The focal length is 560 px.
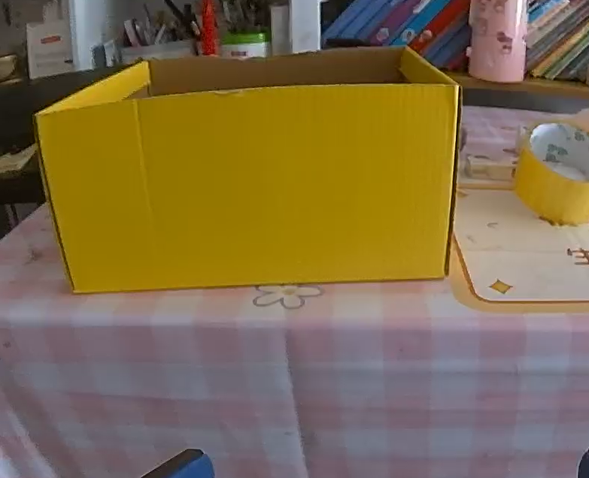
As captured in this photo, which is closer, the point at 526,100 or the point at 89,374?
the point at 89,374

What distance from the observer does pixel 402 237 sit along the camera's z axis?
0.31m

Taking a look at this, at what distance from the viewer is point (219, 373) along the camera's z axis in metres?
0.31

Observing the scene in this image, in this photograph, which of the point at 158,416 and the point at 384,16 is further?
the point at 384,16

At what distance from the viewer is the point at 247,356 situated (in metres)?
0.30

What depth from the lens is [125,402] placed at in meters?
0.33

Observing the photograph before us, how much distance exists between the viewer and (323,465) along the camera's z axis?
1.096ft

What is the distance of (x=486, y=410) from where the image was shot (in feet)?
0.97

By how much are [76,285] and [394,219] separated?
198mm

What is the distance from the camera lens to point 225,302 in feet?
1.04

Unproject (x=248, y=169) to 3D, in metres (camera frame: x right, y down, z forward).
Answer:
(-0.025, -0.037, 0.297)

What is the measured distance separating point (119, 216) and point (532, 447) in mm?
283

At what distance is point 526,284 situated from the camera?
315 mm

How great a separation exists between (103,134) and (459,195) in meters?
0.29

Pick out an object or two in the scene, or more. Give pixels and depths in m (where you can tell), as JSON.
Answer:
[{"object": "open yellow cardboard box", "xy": [253, 183], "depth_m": 0.300}, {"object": "yellow tape roll", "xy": [566, 171]}]

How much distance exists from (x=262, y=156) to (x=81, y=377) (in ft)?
0.58

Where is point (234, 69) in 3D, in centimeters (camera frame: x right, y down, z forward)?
(-5.6, -14.8, 47.5)

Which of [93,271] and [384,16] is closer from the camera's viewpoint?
[93,271]
